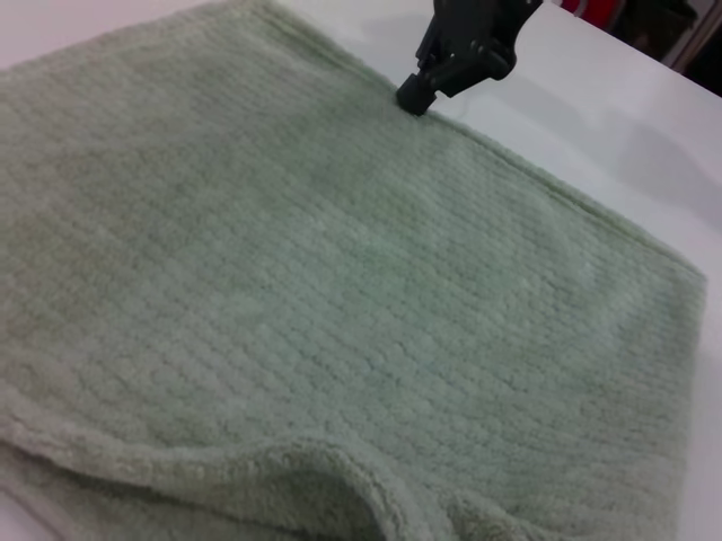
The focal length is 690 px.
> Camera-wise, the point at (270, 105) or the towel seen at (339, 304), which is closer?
towel seen at (339, 304)
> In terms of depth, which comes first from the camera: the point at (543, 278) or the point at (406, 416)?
point at (406, 416)
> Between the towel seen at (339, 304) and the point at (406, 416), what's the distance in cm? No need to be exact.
6
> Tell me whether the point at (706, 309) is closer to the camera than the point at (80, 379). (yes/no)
no
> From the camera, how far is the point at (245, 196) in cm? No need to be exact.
35
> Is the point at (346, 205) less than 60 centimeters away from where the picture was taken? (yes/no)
yes
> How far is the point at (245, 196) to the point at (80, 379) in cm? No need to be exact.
13
